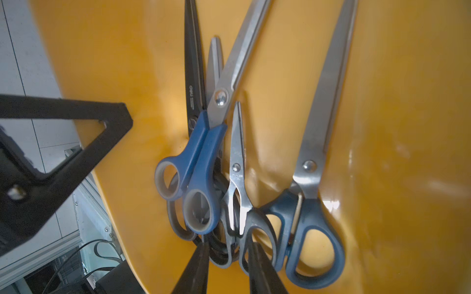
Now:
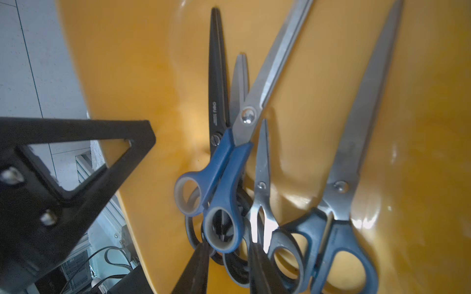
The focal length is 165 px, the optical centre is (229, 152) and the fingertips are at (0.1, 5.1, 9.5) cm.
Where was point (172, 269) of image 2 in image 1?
[156, 253]
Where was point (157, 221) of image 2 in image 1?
[140, 206]
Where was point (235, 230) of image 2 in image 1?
[211, 211]
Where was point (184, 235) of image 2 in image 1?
[166, 221]
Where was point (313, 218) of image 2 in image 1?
[285, 199]
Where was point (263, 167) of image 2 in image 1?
[237, 149]
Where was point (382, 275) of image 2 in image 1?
[348, 250]
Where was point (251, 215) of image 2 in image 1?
[227, 197]
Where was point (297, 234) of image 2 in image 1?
[271, 215]
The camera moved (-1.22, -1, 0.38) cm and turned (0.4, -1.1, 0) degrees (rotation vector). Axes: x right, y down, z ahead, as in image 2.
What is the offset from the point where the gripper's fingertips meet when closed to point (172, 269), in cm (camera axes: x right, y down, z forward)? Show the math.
In image 1: (156, 253)
Lens distortion: small
With the camera's turn undone = (156, 253) rotated by (-0.4, 1.1, 0) degrees = (159, 254)
Disparity in y = 254 − 269 = -15 px
Pixels from centre = 254 − 152 = 102 px
Depth = (focal length × move down − pixels from centre × move ahead) / disparity = (165 × (-1) − 102 × 0.38) / (-15) = (-165 − 38.76) / (-15) = -203.76 / (-15) = 13.6 cm
Right of the camera ≈ -4.7 cm
Down from the camera ≈ 8.9 cm
Offset = (right, down, depth) − fingertips = (-4.7, 8.9, 13.6) − (0.1, 5.1, 9.5) = (-4.8, 3.8, 4.1) cm
Is that point where the fingertips would close? no
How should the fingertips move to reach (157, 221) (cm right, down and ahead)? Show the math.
In image 1: (140, 206)
Lens distortion: small
With the camera's turn undone = (140, 206) rotated by (-0.4, 1.1, 0) degrees = (144, 207)
Disparity in y = 207 − 221 = -14 px
Pixels from centre = 207 − 152 = 55 px
Depth = (focal length × move down − pixels from centre × move ahead) / disparity = (165 × (-1) − 55 × 0.38) / (-14) = (-165 − 20.9) / (-14) = -185.9 / (-14) = 13.3 cm
Right of the camera ≈ -5.8 cm
Down from the camera ≈ 5.2 cm
Offset = (right, down, depth) − fingertips = (-5.8, 5.2, 13.3) − (0.1, 5.1, 9.5) = (-5.9, 0.1, 3.8) cm
Is that point where the fingertips would close? no
